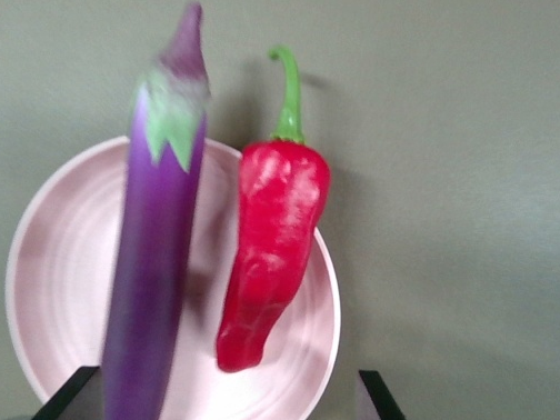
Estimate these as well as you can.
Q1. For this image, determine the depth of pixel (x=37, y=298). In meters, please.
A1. roughly 0.259 meters

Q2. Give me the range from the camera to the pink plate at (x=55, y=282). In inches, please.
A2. roughly 10.3 inches

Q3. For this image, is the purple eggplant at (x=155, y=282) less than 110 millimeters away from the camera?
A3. no

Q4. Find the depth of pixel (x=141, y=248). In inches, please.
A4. roughly 8.1 inches

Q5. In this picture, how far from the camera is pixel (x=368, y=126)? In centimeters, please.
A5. roughly 24.7 centimeters

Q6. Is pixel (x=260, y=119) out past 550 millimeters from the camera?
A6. no

